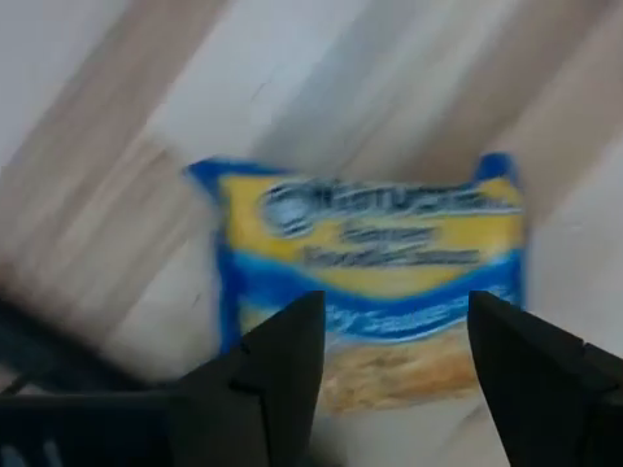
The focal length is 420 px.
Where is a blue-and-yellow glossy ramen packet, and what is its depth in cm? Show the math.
Position in the image: (367, 280)
Edges: (222, 287), (523, 282)
Size in pixels = √((523 − 222)² + (287 − 282)²) = 301 px
Actual size ≈ 12.3 cm
Distance = focal length × actual size ÷ size in pixels = 420 × 12.3 ÷ 301 = 17.2 cm
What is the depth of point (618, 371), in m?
0.064
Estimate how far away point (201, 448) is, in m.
0.041
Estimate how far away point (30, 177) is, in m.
0.188
